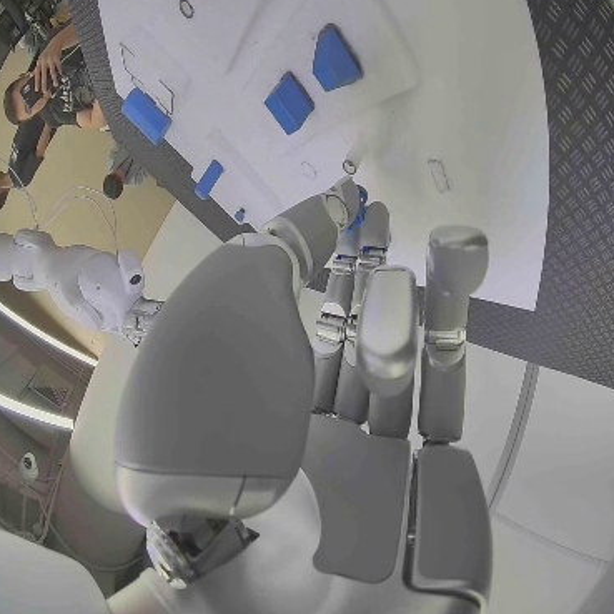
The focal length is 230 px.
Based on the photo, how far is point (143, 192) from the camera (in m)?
2.182

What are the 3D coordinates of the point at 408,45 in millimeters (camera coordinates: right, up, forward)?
(43, 82, 61)

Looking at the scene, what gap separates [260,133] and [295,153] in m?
0.032

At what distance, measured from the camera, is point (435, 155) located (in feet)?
0.325

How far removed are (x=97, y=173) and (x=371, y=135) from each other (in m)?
3.377

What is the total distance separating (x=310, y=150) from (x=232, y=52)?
7.7cm

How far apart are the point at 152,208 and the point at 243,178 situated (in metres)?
2.903

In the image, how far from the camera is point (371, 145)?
0.385 ft

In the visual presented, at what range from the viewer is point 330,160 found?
0.147m

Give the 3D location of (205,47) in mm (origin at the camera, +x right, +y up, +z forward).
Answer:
(-63, 132, 97)

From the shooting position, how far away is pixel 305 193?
20.1cm

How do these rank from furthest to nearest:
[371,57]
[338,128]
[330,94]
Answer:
1. [338,128]
2. [330,94]
3. [371,57]

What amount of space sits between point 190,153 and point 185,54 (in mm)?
170

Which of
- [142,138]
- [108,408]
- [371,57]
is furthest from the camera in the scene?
[108,408]

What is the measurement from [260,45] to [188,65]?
81 mm

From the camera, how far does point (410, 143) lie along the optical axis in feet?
0.336

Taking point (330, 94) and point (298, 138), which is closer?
point (330, 94)

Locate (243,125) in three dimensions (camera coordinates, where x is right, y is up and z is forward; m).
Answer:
(-0.051, 0.118, 0.156)

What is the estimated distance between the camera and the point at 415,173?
0.383 feet

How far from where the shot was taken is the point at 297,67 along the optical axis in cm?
9.0

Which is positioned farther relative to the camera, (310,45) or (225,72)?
(225,72)

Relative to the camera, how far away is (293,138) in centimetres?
13.9

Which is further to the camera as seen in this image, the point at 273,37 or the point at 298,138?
the point at 298,138
